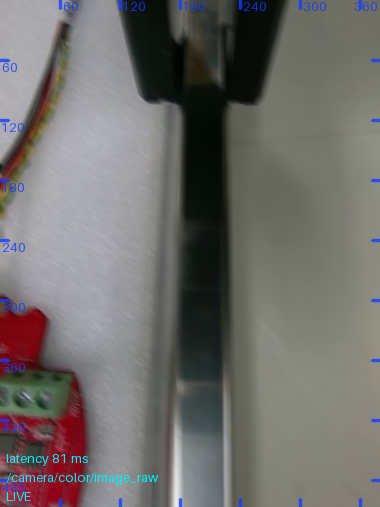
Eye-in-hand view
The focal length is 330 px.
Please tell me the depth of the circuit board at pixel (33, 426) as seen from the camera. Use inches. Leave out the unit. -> 3.6
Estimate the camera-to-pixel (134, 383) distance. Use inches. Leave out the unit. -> 3.9
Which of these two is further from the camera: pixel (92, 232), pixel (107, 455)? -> pixel (92, 232)
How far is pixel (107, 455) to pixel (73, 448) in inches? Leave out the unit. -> 0.4
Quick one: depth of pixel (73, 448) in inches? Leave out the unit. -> 3.6
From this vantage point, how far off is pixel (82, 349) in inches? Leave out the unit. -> 4.0
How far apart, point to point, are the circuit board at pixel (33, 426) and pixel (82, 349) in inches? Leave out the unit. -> 0.9
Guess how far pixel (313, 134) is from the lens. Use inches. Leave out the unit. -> 4.7
